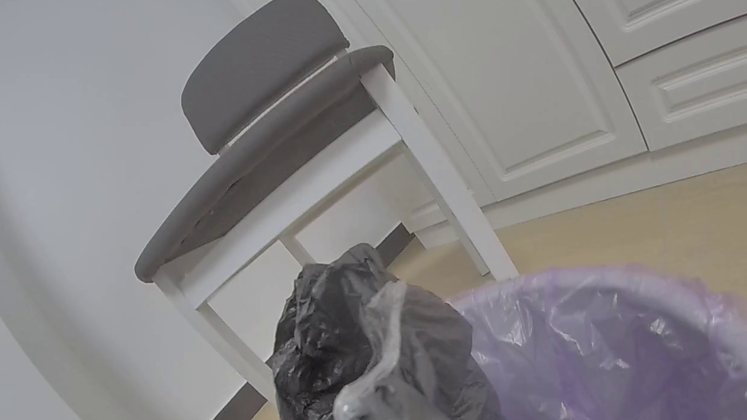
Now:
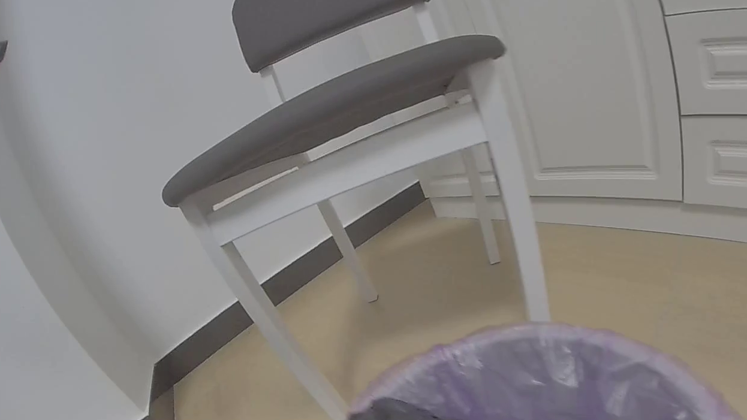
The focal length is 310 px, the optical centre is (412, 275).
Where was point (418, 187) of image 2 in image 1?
[402, 227]
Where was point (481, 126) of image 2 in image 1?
[392, 127]
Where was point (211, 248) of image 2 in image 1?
[189, 314]
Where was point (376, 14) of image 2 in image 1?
[306, 72]
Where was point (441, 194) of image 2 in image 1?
[422, 226]
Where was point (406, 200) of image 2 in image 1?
[395, 242]
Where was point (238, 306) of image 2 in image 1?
[253, 380]
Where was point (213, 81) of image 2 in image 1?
[186, 174]
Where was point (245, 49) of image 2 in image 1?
[200, 135]
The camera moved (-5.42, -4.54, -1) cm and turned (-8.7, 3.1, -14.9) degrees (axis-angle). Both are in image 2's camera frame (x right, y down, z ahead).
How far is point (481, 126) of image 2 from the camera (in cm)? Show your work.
Match in image 1: (392, 127)
Lens distortion: too large to triangulate
Estimated depth: about 26.2 cm
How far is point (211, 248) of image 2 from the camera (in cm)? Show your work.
Match in image 1: (189, 314)
Lens distortion: too large to triangulate
Estimated depth: about 32.0 cm
